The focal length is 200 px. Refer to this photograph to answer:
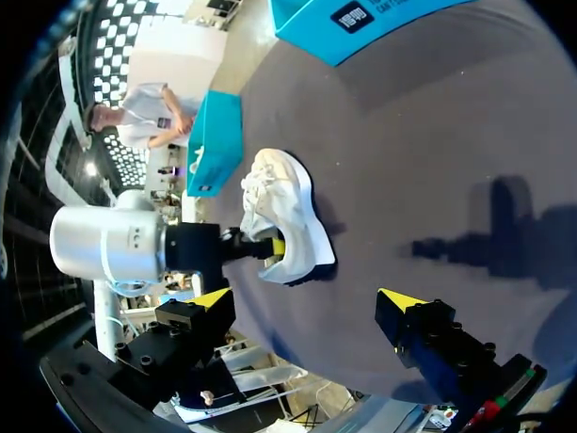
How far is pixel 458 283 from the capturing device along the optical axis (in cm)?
16.3

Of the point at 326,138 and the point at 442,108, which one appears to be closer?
the point at 442,108

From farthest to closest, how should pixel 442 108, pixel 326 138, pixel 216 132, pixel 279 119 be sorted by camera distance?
pixel 216 132 > pixel 279 119 > pixel 326 138 > pixel 442 108

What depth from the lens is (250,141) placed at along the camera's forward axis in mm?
578

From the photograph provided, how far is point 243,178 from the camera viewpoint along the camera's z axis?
62.0cm

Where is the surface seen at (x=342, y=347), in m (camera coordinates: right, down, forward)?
(0.099, 0.256, 0.313)

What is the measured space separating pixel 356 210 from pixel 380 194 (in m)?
0.05

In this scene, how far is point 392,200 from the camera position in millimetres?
243

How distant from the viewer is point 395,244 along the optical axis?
23.9cm

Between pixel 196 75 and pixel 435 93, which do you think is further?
pixel 196 75

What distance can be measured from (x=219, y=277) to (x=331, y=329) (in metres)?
0.25

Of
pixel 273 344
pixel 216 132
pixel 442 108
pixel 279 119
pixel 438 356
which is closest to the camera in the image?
pixel 438 356

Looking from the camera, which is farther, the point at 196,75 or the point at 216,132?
the point at 196,75

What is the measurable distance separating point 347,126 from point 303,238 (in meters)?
0.20

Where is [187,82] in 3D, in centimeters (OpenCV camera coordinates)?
(-316.8, -405.4, 443.0)

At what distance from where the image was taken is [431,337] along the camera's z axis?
0.154 feet

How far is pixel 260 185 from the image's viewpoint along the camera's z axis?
0.34m

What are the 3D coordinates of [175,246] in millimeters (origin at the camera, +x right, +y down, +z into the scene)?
(-142, 36, 216)

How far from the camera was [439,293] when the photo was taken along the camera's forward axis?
7.23 inches

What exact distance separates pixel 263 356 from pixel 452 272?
2049 mm

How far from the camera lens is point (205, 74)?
174.25 inches

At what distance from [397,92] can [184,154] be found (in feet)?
30.36

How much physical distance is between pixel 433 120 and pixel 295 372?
205.6 centimetres
